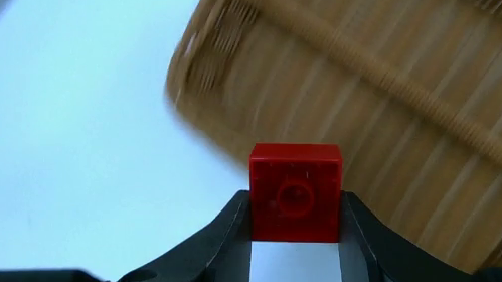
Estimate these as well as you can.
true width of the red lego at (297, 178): 0.03 metres
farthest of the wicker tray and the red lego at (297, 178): the wicker tray
